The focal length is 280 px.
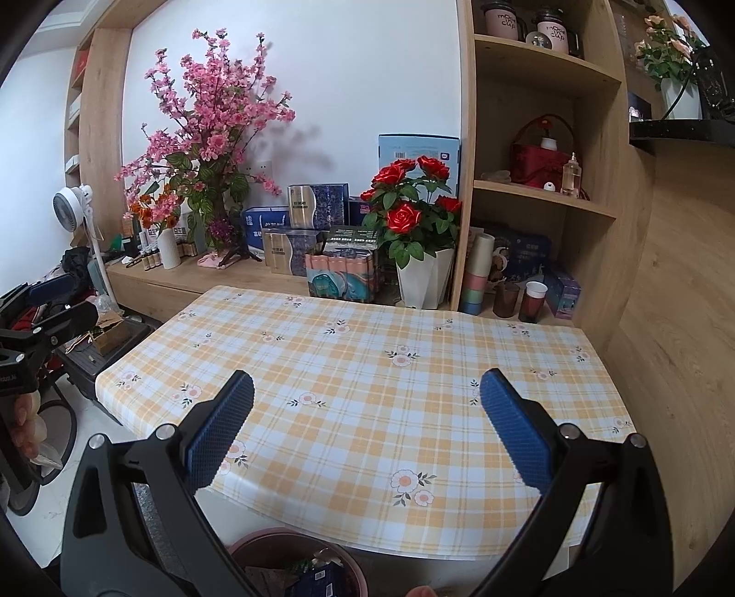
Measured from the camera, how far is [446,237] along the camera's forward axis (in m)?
0.71

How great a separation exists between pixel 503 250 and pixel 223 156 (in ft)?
3.66

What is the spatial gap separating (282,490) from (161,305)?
46.90 inches

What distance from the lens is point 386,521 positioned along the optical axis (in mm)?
278

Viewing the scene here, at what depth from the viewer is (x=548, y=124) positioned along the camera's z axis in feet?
2.05

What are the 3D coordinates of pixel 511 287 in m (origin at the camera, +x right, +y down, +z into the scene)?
(0.417, -0.019, 0.749)

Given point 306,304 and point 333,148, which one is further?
point 333,148

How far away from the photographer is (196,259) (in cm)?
123.4

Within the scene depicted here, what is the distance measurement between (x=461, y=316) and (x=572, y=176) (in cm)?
50.4

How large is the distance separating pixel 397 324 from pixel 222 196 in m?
0.96

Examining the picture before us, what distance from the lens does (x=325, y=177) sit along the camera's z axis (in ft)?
3.42

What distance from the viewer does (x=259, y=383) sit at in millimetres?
503

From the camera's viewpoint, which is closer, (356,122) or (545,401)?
(545,401)

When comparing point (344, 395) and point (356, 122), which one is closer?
point (344, 395)

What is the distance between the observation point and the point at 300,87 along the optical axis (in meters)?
0.89

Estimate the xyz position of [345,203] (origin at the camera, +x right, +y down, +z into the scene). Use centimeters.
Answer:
(-7.7, -30.7, 92.5)

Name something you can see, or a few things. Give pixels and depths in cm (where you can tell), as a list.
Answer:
- pinkish-brown waste bin (257, 542)
- checked tabletop (367, 349): 60.9 cm

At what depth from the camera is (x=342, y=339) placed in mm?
642
